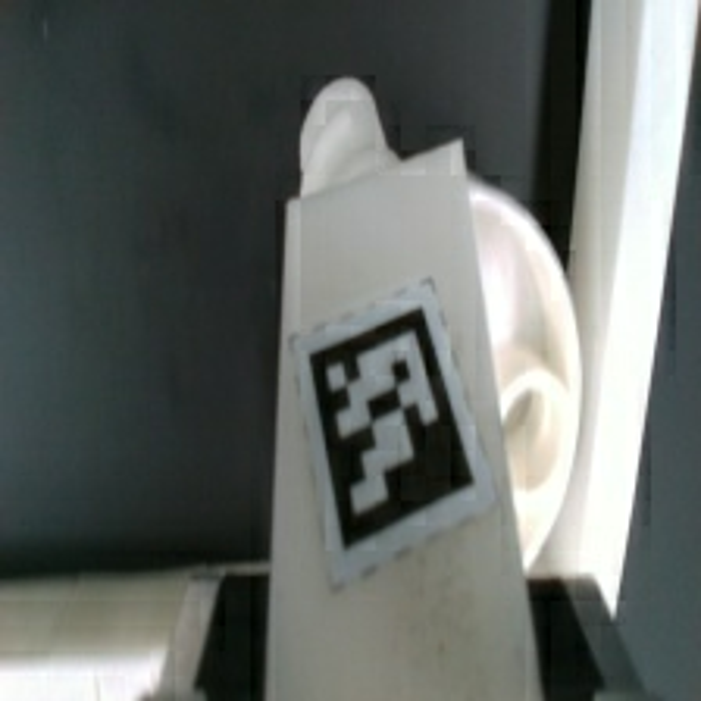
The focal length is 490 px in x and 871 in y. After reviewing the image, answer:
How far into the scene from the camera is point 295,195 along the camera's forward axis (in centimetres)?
18.6

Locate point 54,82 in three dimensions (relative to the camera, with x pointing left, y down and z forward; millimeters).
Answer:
(102, -50, 169)

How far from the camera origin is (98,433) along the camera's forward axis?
0.19 metres

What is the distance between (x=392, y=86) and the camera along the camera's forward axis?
0.18 m

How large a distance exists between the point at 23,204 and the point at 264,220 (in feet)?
0.27

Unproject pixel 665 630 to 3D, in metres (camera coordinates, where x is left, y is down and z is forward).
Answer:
(-0.159, 0.083, 0.255)

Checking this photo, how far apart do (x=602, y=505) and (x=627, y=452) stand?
0.049 feet

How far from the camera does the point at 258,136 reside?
0.18 meters

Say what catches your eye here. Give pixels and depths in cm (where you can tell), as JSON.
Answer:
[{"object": "round seat disc", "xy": [533, 361], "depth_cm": 18.3}, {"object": "held leg", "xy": [383, 424]}]

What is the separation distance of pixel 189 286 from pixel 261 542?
0.226 ft

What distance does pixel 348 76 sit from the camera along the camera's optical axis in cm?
18.1

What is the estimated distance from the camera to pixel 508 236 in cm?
18.3

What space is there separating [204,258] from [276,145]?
0.119ft

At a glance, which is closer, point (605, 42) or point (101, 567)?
point (605, 42)

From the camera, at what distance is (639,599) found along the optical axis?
248 mm

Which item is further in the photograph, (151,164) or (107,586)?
(107,586)

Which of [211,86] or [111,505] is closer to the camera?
[211,86]

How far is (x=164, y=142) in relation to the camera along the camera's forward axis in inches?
6.97
